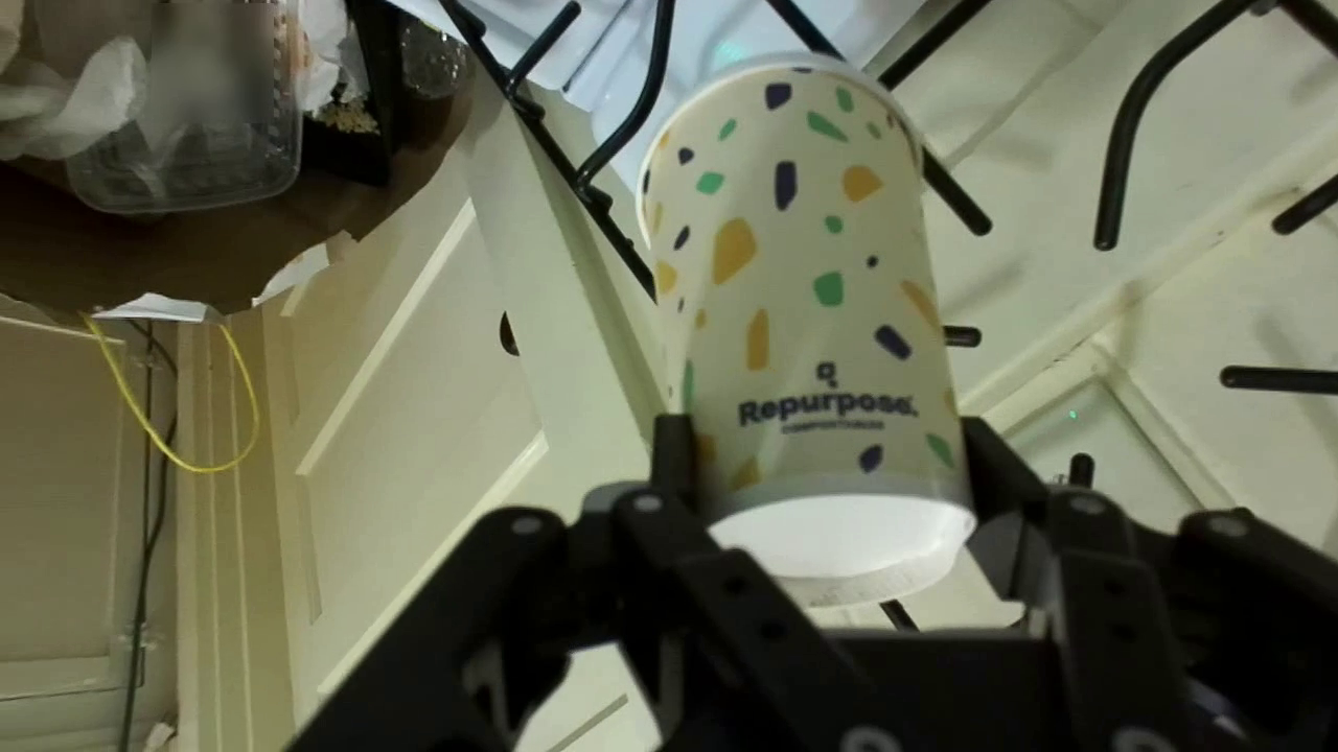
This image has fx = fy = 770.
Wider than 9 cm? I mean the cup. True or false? false
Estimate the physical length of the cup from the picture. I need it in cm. about 12.8 cm
